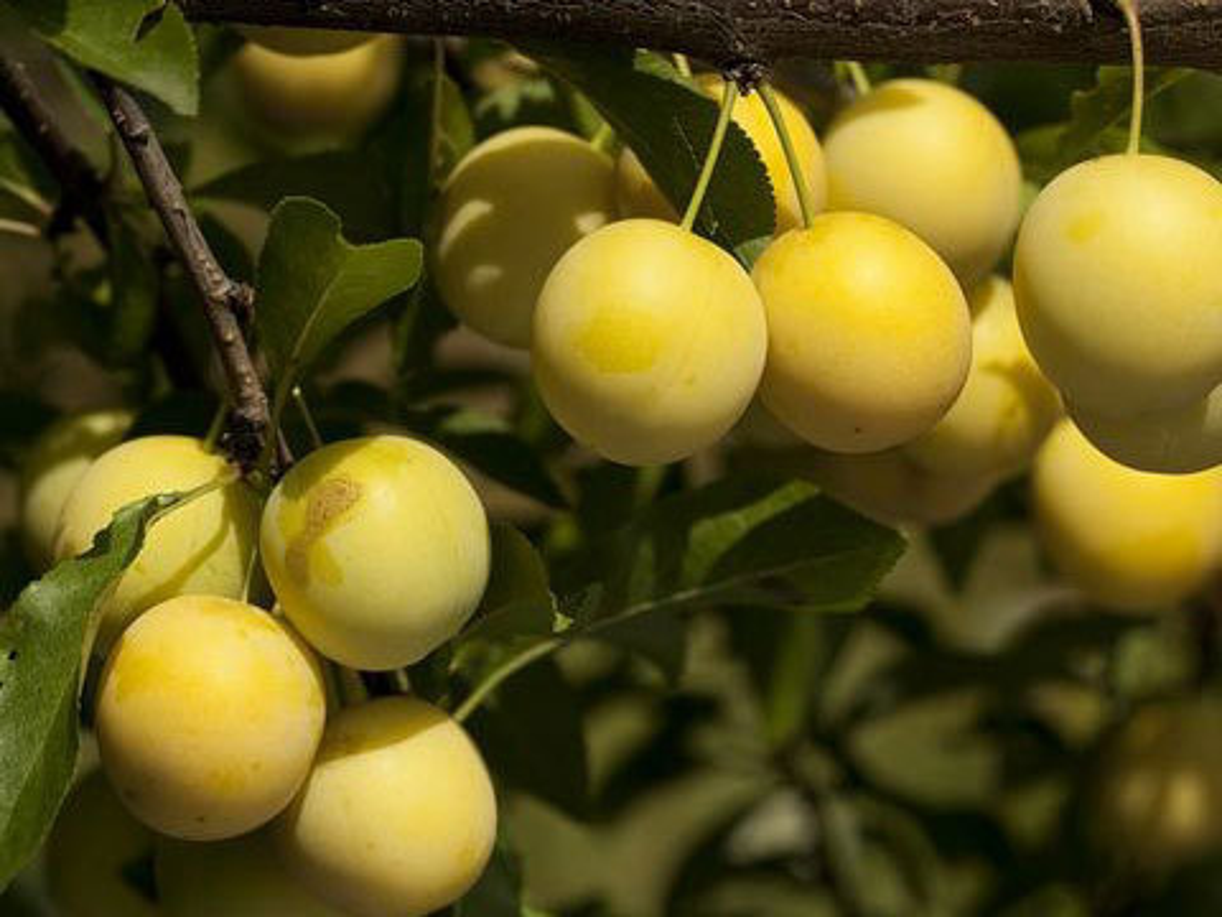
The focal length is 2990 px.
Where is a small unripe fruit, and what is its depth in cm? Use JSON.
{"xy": [647, 342], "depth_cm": 34.0}
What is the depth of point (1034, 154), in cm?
44.2
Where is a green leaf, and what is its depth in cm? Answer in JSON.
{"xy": [747, 551], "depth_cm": 41.1}
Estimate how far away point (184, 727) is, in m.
0.338
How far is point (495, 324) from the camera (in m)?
0.395
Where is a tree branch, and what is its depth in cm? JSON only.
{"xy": [197, 268], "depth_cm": 35.9}
